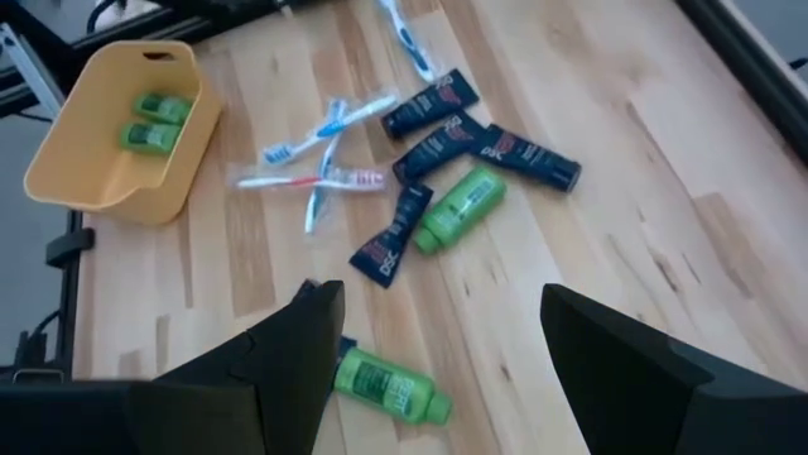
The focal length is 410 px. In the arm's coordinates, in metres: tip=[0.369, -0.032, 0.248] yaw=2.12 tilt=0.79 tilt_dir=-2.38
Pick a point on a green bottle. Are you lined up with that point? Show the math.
Green bottle: pixel (475, 195)
Going straight down, the gripper lands at: (479, 372)
Offset right in the picture ≈ 0.007 m
Offset up in the picture ≈ 0.151 m
Picture right, in the arm's axes = (cos(yaw), sin(yaw)) = (cos(2.12), sin(2.12)) = (-0.522, 0.853)
Picture up, in the arm's axes = (-sin(yaw), cos(yaw)) = (-0.853, -0.522)
Move = offset right × picture right + offset up × picture up = 0.007 × (-0.522, 0.853) + 0.151 × (-0.853, -0.522) = (-0.132, -0.073) m
Target = tip + move = (0.369, -0.032) + (-0.132, -0.073) = (0.237, -0.105) m
Length of the move = √((-0.132)² + (-0.073)²) = 0.151 m
Lined up (within 0.02 m)? 0.151 ≥ 0.02, so no
